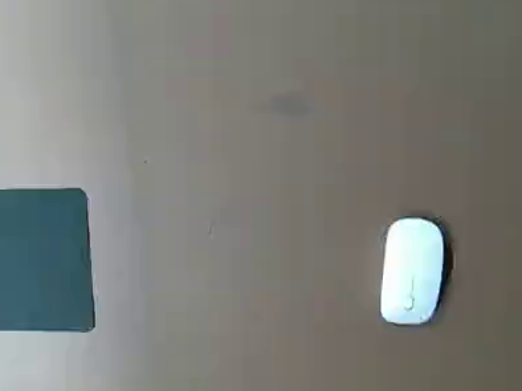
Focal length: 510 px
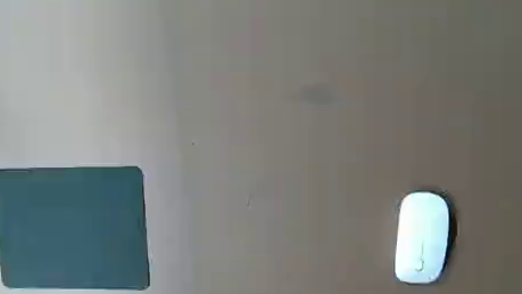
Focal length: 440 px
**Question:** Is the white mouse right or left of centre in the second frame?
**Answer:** right

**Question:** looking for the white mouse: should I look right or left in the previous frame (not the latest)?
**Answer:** right

